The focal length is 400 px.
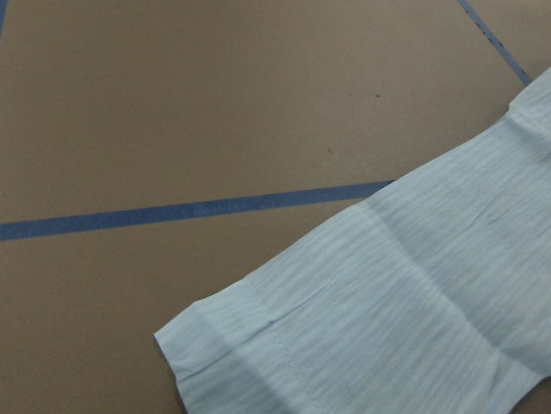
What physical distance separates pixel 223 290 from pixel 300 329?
41 millimetres

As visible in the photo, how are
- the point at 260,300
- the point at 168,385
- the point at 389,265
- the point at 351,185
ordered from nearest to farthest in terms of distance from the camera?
1. the point at 168,385
2. the point at 260,300
3. the point at 389,265
4. the point at 351,185

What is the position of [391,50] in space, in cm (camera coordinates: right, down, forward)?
(9.4, -12.9, 32.5)

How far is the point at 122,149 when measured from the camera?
23.0 centimetres

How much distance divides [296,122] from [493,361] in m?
0.174

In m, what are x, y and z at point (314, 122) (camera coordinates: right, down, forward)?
(0.026, -0.058, 0.267)

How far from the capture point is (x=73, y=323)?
6.94 inches

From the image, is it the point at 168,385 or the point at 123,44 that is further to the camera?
the point at 123,44

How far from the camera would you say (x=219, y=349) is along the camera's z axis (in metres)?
0.177

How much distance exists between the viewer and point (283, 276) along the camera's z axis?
0.202 m

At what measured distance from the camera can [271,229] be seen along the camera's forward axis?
0.712 ft

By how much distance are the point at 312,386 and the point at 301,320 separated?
0.030m

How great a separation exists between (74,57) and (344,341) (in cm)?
24.5

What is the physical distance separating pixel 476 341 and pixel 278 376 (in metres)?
0.101

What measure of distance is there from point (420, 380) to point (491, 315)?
5.5 cm

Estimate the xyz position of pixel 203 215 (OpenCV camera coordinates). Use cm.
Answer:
(-3.9, 0.3, 21.5)

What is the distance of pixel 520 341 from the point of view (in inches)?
7.86

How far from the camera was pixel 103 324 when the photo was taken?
178mm

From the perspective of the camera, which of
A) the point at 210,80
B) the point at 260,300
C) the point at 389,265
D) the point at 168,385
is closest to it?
the point at 168,385

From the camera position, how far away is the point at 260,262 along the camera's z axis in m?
0.206

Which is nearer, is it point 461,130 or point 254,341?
point 254,341

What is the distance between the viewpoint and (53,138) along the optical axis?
22.7 cm

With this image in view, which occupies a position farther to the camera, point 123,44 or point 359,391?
point 123,44
